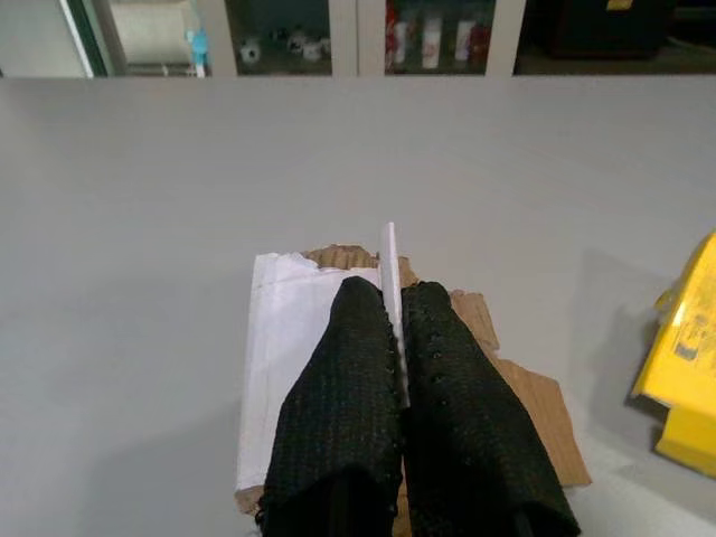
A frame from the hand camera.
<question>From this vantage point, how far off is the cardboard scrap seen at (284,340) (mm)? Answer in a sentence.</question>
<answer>The cardboard scrap seen at (284,340) is at a depth of 124 millimeters.</answer>
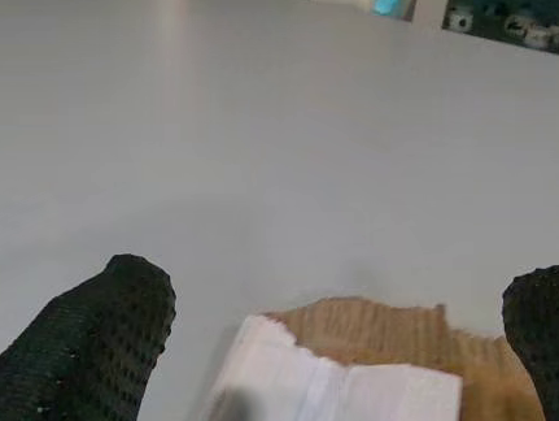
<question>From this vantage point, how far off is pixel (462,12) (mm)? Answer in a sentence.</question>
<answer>Pixel (462,12) is at a depth of 985 millimeters.</answer>
